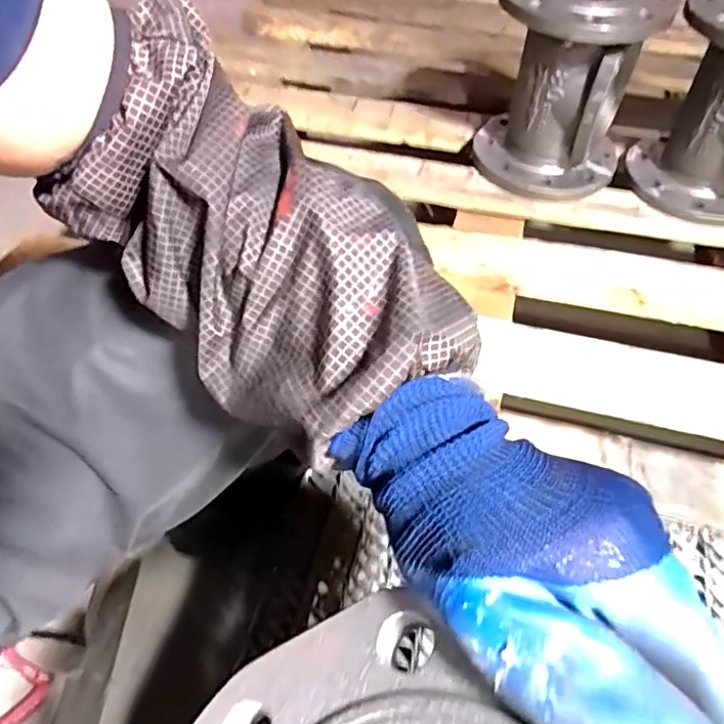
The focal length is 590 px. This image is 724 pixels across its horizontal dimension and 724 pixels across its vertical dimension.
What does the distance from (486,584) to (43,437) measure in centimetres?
24.3

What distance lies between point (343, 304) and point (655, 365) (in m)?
0.492

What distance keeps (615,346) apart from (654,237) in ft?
0.680

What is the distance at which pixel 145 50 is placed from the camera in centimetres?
23.6

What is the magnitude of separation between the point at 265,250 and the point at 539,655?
0.564 feet

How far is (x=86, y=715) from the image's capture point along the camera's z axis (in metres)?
0.548

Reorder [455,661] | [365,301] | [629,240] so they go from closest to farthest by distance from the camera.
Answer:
[455,661]
[365,301]
[629,240]

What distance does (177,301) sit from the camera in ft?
0.857

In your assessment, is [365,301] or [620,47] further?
[620,47]

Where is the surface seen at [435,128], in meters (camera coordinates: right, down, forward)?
(0.110, -0.351, 0.878)

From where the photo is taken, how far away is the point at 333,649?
0.685 feet

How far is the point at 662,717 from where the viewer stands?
0.488ft

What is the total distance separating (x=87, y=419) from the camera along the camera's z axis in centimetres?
31.1

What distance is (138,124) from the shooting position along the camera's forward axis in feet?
0.755

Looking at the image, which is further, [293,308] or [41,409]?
[41,409]

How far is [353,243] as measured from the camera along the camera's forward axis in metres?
0.229

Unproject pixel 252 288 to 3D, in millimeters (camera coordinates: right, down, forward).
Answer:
(-45, -30, 242)

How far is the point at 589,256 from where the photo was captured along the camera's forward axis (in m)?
0.693

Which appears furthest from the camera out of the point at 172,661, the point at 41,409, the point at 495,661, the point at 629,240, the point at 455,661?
the point at 629,240

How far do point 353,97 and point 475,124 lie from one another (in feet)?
0.640

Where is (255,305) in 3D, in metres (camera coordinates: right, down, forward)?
(-0.044, -0.024, 0.244)

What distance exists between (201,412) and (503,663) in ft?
0.671

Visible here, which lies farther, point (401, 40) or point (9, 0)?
point (401, 40)
